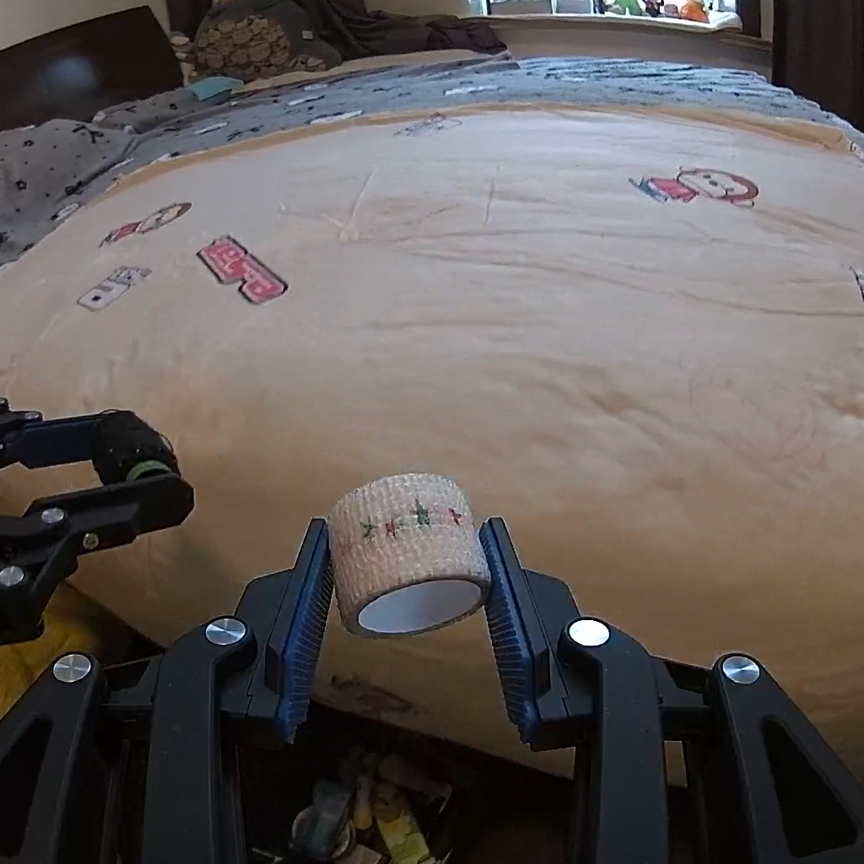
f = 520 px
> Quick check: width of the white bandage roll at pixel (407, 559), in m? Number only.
0.032
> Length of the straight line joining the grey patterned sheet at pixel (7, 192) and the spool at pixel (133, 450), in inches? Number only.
41.3
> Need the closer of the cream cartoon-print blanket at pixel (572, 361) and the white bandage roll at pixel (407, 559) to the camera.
white bandage roll
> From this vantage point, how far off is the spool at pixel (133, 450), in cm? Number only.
15.6
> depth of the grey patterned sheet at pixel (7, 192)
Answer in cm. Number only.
77.0
